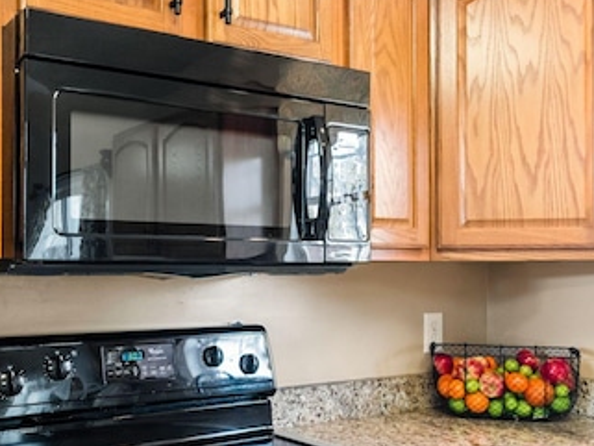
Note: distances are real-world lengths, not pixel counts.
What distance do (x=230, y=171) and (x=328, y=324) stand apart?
764 millimetres

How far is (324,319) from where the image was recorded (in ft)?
6.81

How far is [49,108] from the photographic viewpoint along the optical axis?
1.23 m

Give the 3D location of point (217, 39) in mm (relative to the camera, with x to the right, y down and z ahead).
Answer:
(-168, -380, 1552)

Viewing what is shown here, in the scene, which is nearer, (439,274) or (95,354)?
(95,354)

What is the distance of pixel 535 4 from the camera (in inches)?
75.6

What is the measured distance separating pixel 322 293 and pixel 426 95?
1.93ft

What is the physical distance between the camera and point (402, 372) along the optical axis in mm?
2242

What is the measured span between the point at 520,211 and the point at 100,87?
1.09m

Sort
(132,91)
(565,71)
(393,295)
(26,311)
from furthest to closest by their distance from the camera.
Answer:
(393,295)
(565,71)
(26,311)
(132,91)

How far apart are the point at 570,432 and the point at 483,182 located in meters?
0.68

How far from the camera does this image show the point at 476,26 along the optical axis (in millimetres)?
1944

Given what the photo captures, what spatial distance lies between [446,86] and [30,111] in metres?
1.10

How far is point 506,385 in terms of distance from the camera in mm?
2125

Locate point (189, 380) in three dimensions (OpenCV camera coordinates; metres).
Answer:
(-0.25, 0.37, 1.71)

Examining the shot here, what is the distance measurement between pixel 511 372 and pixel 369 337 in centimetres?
39

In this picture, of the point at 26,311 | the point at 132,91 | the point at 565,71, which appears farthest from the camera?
the point at 565,71

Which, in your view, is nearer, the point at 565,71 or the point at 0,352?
the point at 0,352

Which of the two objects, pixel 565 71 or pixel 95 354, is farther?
pixel 565 71

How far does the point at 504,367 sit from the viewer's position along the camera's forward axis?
2.17 meters

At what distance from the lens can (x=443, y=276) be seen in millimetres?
2373

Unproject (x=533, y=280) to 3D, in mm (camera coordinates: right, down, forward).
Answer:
(705, 176, 2356)

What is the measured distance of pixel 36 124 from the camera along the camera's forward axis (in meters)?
1.22
